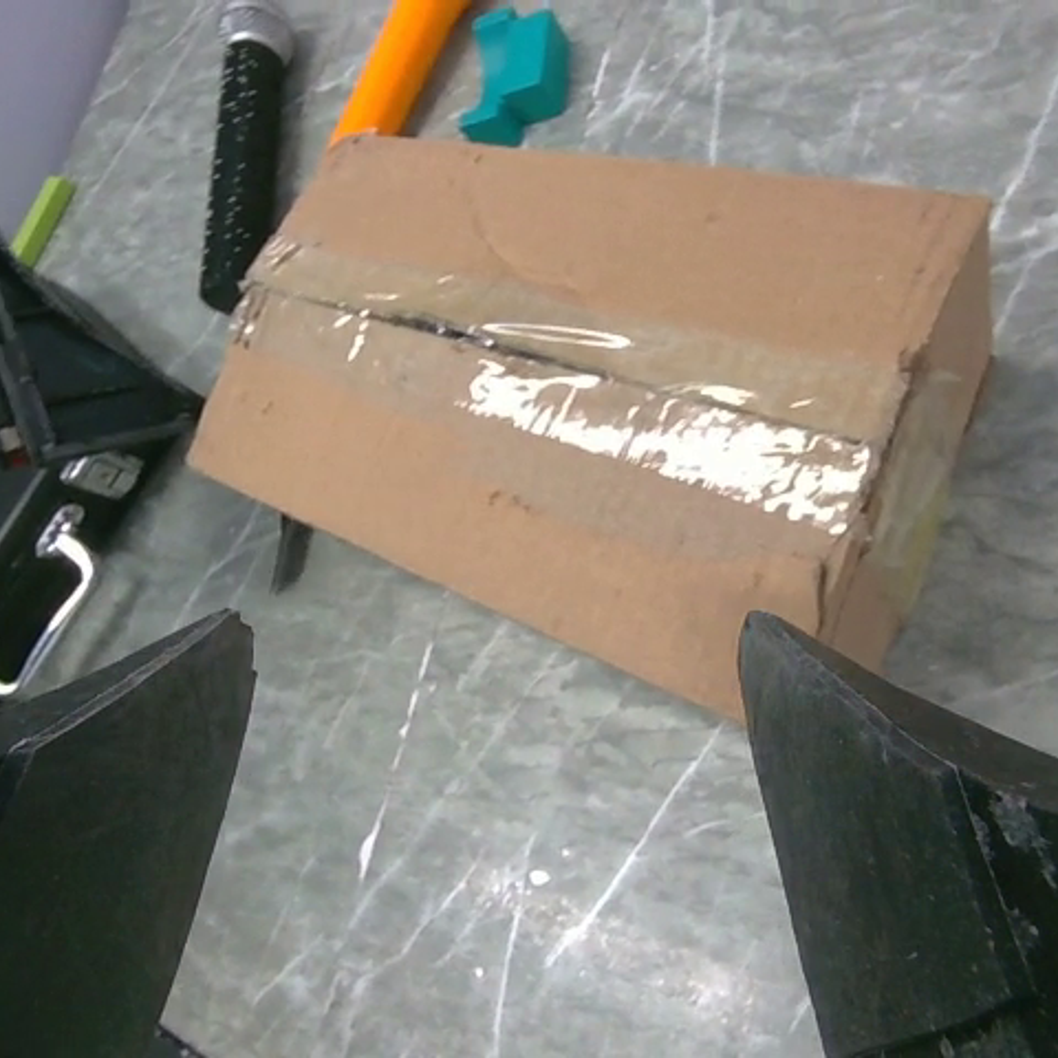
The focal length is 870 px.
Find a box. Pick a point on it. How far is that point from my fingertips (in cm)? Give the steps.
Where the fingertips would meet: at (492, 632), depth: about 14.9 cm
Box: at (635, 402), depth: about 26.1 cm
Ahead = object depth - fingertip depth = 26.1 - 14.9 = 11.2 cm
Right of the fingertips: about 3.9 cm
Down from the fingertips: about -5.5 cm
Total distance = sqrt(ahead^2 + right^2 + down^2) = sqrt(11.2^2 + 3.9^2 + (-5.5)^2) = 13.1 cm
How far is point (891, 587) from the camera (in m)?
0.264
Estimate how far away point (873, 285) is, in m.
0.239
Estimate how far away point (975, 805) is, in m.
0.074
